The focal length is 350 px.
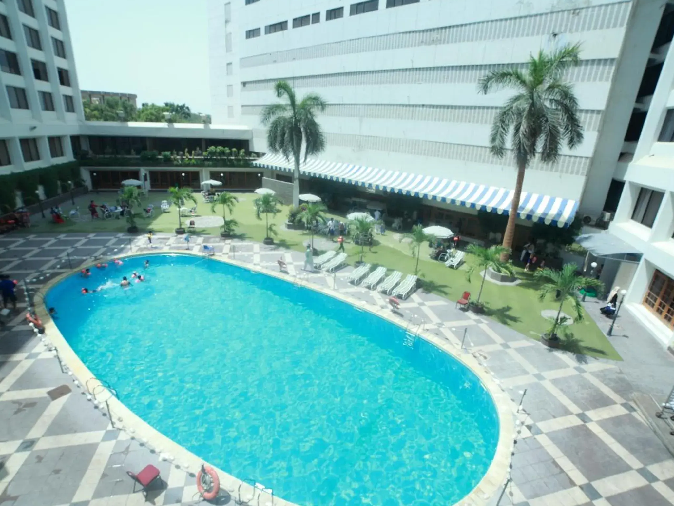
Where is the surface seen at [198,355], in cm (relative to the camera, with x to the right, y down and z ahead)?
(-586, 436, 1471)

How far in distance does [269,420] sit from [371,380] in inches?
168

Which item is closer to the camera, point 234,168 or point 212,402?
point 212,402

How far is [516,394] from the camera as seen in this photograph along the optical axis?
12.3 metres

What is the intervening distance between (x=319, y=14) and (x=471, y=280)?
1201 inches

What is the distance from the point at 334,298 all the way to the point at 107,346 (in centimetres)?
1082

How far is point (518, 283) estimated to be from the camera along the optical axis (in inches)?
863

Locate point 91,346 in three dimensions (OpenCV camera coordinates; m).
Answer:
(-10.57, 4.04, 14.97)

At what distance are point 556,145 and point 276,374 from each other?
1913 centimetres

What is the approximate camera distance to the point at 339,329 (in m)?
17.2

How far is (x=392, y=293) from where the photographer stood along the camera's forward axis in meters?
19.6

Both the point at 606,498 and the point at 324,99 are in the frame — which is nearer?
the point at 606,498

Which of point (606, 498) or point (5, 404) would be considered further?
point (5, 404)

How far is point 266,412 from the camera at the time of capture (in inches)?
472

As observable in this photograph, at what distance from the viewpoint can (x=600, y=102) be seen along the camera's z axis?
21.0 meters

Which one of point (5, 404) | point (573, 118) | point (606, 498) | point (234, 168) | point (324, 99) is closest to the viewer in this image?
point (606, 498)

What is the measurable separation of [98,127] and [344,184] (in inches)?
1188

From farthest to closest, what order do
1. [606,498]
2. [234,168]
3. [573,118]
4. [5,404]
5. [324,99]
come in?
1. [234,168]
2. [324,99]
3. [573,118]
4. [5,404]
5. [606,498]

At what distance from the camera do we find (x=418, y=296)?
19.6 meters

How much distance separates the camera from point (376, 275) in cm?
2109

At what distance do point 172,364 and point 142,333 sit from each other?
321cm

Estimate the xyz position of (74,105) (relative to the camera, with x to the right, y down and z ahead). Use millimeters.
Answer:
(-30584, -17145, 40744)

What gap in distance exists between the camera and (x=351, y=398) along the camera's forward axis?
12771mm
